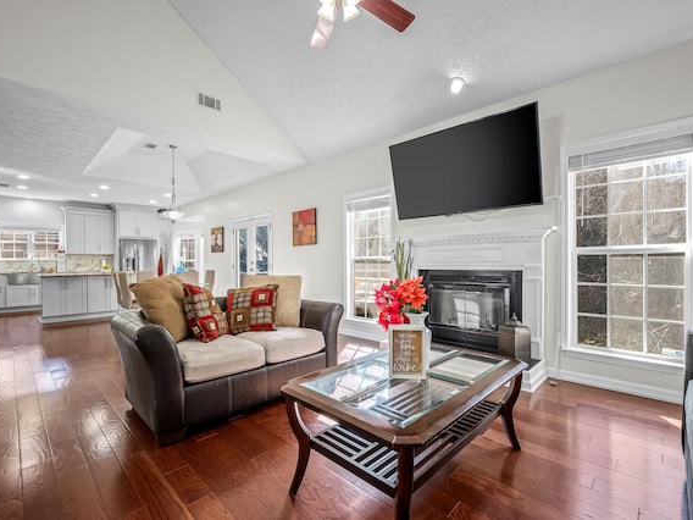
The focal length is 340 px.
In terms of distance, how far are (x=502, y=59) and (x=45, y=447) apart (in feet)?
14.3

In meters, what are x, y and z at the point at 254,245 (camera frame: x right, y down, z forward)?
(-1.78, -0.27, 6.57)

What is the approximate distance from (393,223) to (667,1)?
9.31 ft

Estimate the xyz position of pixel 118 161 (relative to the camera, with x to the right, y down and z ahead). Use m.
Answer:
(-3.89, -1.67, 5.74)

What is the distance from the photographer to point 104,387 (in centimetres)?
291

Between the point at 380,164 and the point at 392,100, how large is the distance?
858 millimetres

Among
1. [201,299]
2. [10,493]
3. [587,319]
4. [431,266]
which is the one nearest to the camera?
[10,493]

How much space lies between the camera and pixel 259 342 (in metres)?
2.56

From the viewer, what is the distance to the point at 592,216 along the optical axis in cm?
308

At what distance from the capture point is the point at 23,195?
737cm

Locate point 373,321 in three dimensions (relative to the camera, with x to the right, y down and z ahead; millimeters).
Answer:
(361, 823, 4600)

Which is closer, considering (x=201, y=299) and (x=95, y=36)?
(x=201, y=299)

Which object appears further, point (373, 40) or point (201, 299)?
point (373, 40)

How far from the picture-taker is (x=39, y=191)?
6827 millimetres

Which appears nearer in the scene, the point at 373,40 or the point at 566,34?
the point at 566,34

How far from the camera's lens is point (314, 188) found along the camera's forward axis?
17.4 feet

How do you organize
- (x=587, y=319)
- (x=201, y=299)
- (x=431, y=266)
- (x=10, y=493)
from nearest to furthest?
(x=10, y=493) → (x=201, y=299) → (x=587, y=319) → (x=431, y=266)

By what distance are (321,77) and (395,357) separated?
3.20 metres

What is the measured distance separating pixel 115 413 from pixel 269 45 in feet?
12.0

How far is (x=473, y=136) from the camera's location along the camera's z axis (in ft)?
10.8

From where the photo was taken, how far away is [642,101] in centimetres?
278

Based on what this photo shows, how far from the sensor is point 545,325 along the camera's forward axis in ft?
10.6

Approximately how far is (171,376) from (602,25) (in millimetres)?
3850
